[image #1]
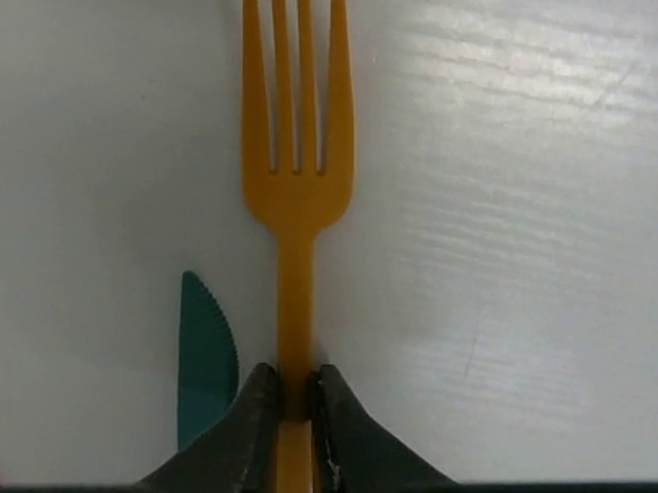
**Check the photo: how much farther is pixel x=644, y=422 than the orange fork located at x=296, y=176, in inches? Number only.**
1.0

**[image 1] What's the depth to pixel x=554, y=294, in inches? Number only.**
5.6

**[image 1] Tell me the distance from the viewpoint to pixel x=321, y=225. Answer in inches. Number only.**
5.3

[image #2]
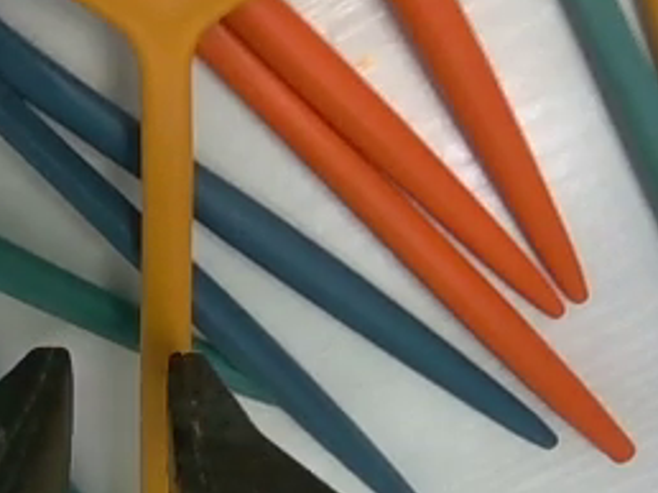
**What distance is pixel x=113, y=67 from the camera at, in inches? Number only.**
5.9

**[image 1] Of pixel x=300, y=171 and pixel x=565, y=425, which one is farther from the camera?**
pixel x=565, y=425

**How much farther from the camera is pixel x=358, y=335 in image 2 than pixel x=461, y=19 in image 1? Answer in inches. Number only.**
2.2

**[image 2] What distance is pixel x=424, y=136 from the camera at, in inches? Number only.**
6.6

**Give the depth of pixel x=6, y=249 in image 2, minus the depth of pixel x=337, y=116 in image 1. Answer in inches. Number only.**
1.2

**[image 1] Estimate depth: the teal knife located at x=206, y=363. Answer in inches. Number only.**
5.8

